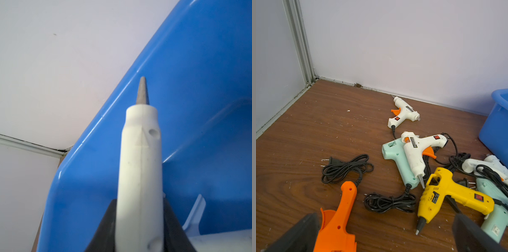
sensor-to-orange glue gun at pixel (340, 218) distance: 0.219 metres
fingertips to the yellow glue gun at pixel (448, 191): 0.214 metres
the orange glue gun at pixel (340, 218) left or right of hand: Left
